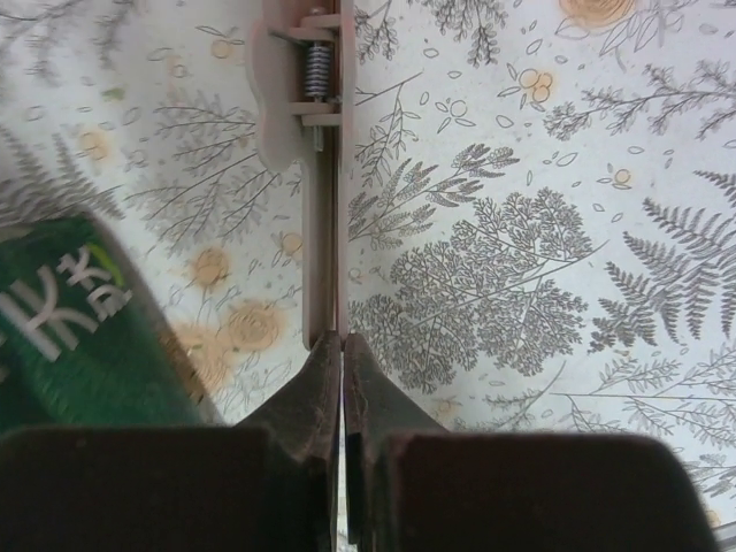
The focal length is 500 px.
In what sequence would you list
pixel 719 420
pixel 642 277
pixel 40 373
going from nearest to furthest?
1. pixel 40 373
2. pixel 642 277
3. pixel 719 420

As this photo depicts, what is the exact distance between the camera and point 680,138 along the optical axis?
26.1 cm

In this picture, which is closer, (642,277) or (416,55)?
(416,55)

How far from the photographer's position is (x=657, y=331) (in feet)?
0.956

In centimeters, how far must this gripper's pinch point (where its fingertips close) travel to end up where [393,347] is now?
13.4

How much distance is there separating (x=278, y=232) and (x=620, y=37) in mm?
192

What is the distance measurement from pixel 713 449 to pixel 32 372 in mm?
376

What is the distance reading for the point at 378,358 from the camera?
28.0cm

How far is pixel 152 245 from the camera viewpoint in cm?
25.1

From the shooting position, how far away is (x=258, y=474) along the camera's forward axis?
3.2 cm

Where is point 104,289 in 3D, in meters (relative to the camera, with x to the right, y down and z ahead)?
(-0.120, 0.006, 0.221)

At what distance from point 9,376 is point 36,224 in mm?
87

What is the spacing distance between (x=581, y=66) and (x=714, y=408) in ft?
0.731

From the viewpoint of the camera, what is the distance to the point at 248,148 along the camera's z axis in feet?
0.796

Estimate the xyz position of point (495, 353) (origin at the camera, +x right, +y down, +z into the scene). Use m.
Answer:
(0.072, 0.044, 0.286)

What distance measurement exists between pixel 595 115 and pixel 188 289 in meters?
0.226

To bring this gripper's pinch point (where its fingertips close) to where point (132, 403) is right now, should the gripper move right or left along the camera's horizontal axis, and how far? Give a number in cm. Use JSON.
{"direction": "left", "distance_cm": 9.2}

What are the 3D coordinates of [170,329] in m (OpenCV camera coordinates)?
(-0.107, 0.029, 0.264)

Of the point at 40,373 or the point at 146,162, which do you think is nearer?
the point at 40,373

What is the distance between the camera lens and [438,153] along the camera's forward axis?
0.252 m

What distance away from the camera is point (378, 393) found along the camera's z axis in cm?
9.4

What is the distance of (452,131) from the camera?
0.249 meters

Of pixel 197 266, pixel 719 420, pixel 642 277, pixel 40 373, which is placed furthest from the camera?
pixel 719 420

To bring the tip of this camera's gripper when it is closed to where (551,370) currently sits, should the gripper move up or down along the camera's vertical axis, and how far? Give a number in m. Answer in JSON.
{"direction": "down", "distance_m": 0.035}

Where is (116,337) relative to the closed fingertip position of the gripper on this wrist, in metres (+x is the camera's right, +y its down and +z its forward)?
(-0.103, 0.007, 0.065)

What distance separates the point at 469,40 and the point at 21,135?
0.219m

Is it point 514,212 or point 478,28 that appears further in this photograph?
point 514,212
